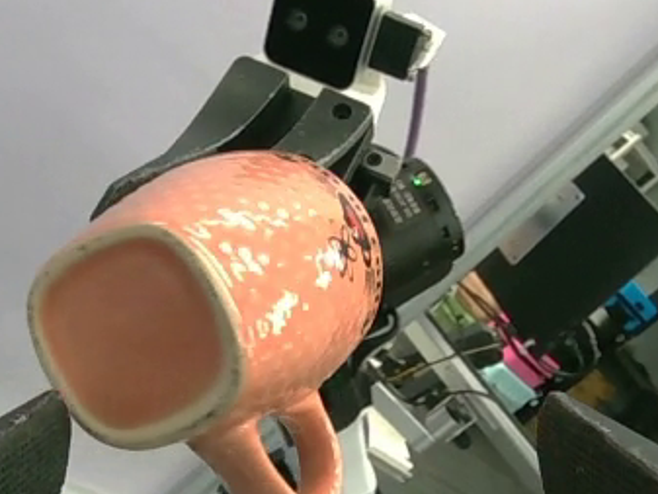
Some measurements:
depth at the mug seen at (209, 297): 6in
